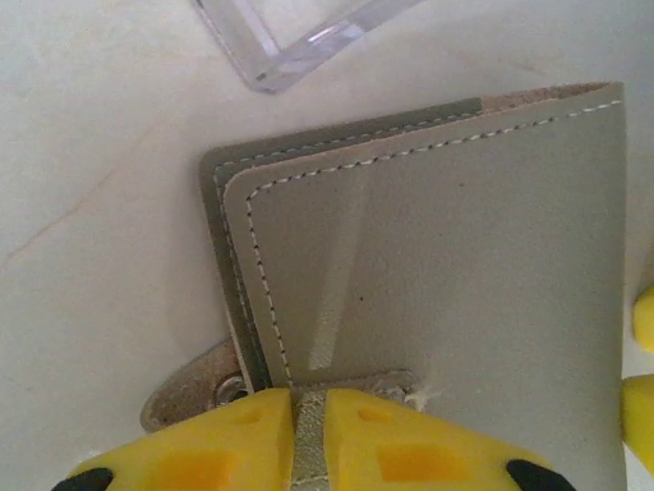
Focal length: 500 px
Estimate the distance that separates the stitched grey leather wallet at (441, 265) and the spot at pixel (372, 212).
1.6 cm

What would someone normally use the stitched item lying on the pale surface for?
It looks like a wallet or card holder, normally used for carrying things such as cards and cash.

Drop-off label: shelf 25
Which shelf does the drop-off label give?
The drop-off label gives shelf 25.

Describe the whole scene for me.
A grey-beige leather wallet-like item with pale stitching lies on a light, faintly veined surface, with yellow gripper fingers at the bottom of the view over its strap. Part of a clear plastic object is visible at the top, and bits of something yellow show at the right edge.

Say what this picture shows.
The picture shows yellow gripper fingers over a stitched, grey-beige leather wallet-like item on a pale surface, with part of a clear plastic object nearby.

